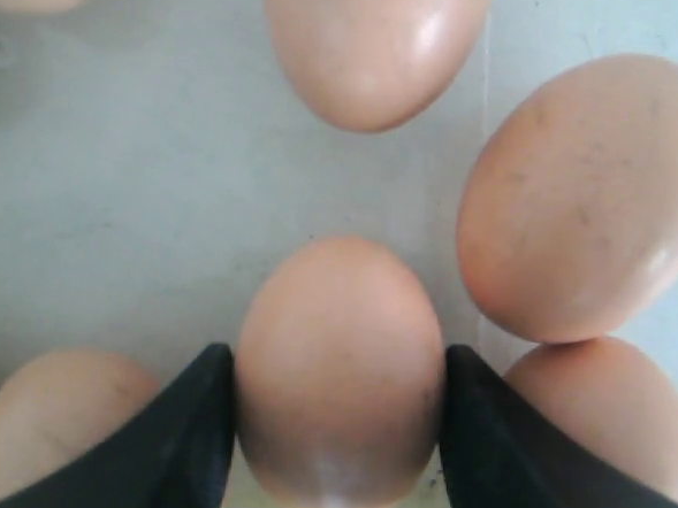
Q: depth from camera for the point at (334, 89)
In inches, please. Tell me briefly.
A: The distance between the lens and the point at (334, 89) is 3.9 in.
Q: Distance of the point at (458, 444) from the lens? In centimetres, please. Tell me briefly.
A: The distance between the lens and the point at (458, 444) is 10.5 cm.
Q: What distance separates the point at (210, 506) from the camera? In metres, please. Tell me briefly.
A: The point at (210, 506) lies at roughly 0.102 m from the camera.
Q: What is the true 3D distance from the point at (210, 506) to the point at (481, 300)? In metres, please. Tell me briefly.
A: Taking depth into account, the point at (210, 506) and the point at (481, 300) are 0.063 m apart.
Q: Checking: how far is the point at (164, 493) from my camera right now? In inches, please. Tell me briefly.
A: The point at (164, 493) has a depth from the camera of 3.0 in.
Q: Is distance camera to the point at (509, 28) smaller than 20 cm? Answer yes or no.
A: yes
